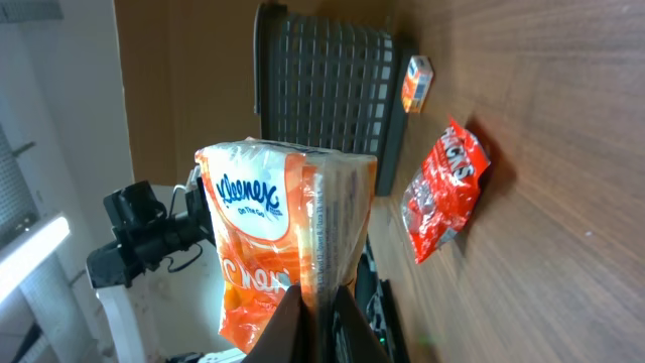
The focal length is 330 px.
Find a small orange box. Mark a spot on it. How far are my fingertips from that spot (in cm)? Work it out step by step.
Where the fingertips would meet: at (318, 301), depth: about 9.5 cm
Small orange box: at (419, 74), depth: about 48.3 cm
Forward = object depth - fingertip depth = 48.3 - 9.5 = 38.8 cm
Right of the fingertips: about 14.9 cm
Down from the fingertips: about -19.3 cm
Total distance = sqrt(forward^2 + right^2 + down^2) = sqrt(38.8^2 + 14.9^2 + (-19.3)^2) = 45.8 cm
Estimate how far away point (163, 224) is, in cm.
51.0
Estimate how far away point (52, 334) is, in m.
2.33
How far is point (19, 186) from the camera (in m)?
2.10
